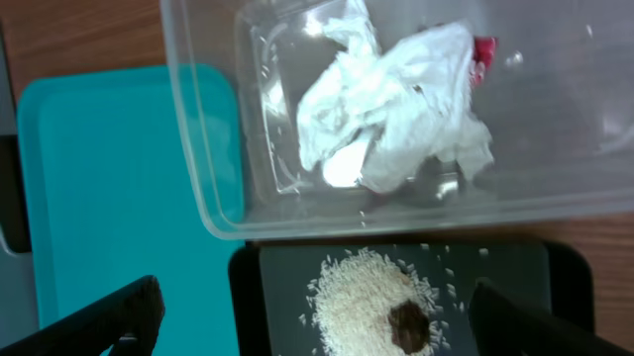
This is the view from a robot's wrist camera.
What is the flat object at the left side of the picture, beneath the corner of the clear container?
A teal tray or board
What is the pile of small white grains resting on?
The pile of white grains is on a black tray or board.
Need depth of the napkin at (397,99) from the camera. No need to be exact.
~222mm
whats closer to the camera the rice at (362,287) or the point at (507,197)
The point at (507,197)
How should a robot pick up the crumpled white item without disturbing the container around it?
Pinch a raised fold and lift gently
